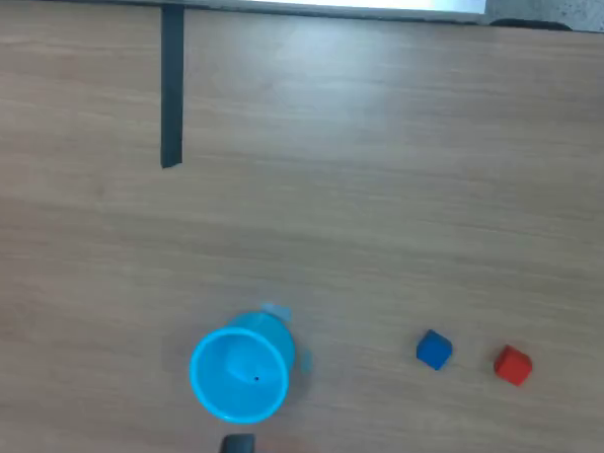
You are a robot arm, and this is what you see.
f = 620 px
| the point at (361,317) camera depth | 64.0cm. |
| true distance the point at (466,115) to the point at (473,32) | 7.2cm. |
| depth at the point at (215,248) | 65.7cm. |
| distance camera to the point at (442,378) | 63.6cm. |
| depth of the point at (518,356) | 59.7cm. |
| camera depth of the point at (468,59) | 57.0cm. |
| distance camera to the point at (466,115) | 58.0cm. |
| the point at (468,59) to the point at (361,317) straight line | 27.2cm. |
